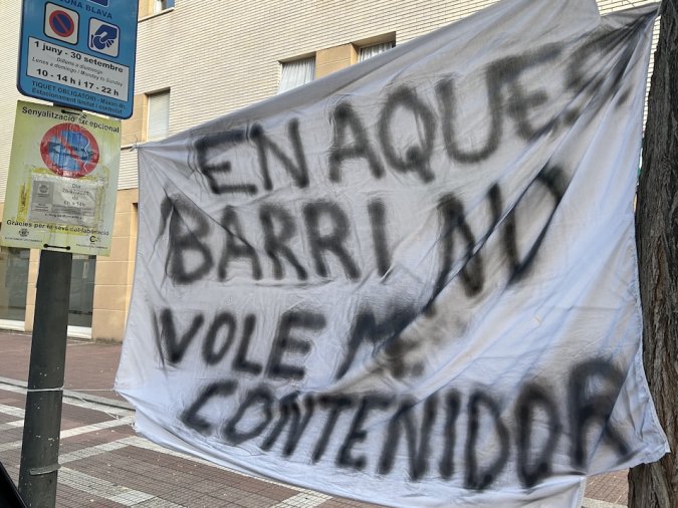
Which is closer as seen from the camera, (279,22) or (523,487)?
(523,487)

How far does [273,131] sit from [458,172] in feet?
3.13

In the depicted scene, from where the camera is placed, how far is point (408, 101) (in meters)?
2.52

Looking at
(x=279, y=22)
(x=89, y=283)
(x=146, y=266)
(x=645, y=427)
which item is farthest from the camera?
(x=89, y=283)

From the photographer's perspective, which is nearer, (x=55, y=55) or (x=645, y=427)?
(x=645, y=427)

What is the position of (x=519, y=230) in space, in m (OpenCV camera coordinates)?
(0.64, -0.08, 2.26)

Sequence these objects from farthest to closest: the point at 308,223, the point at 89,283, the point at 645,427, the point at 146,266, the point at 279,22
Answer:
1. the point at 89,283
2. the point at 279,22
3. the point at 146,266
4. the point at 308,223
5. the point at 645,427

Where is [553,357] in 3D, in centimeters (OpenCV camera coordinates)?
(71, 34, 211)

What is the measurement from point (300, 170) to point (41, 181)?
4.07 ft

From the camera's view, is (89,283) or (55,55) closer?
(55,55)

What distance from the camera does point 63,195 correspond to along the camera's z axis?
2979mm

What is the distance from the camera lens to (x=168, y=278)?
326 centimetres

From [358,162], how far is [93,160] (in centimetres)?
138

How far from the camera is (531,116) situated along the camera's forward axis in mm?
2287

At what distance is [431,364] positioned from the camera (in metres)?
2.31

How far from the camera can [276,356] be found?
2737 mm

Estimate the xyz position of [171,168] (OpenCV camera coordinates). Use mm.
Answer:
(-922, -472, 3408)

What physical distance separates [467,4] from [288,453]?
977 cm

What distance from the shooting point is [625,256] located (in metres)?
2.10

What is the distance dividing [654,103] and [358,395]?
1.48 m

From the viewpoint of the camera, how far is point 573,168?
2212 millimetres

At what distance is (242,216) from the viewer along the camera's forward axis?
9.93 ft

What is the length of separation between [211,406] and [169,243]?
95 cm
